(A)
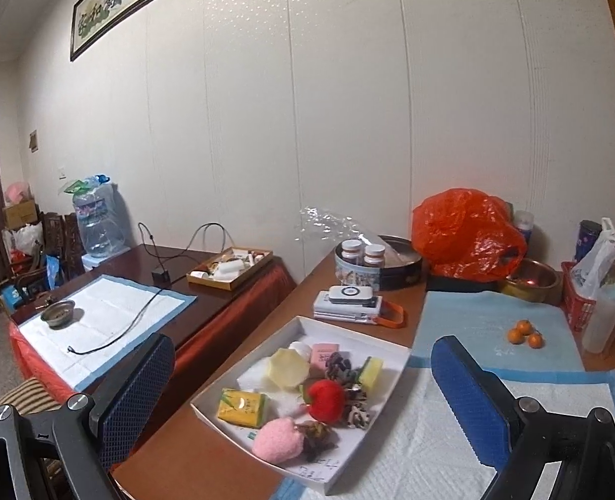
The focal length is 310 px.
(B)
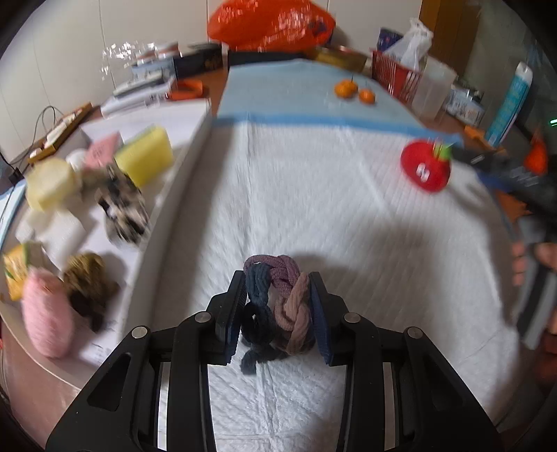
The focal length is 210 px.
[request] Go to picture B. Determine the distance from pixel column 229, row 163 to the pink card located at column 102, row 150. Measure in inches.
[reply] about 6.5 inches
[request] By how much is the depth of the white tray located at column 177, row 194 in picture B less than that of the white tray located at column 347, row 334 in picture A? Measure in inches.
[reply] 16.6 inches
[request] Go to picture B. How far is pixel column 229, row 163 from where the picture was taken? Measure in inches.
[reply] about 8.4 inches
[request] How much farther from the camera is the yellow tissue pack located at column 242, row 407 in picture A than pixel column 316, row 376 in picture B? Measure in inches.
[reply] 12.1 inches
